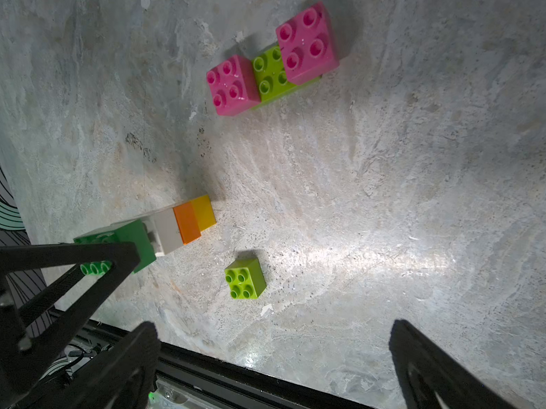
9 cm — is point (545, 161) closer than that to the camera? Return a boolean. false
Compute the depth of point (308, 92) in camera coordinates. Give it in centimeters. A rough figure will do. 18 cm
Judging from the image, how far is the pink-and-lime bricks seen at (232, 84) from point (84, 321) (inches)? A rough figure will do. 7 in
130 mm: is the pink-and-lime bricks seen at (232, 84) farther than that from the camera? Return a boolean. true
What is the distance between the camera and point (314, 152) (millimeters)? 189 mm
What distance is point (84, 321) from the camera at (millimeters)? 128 mm
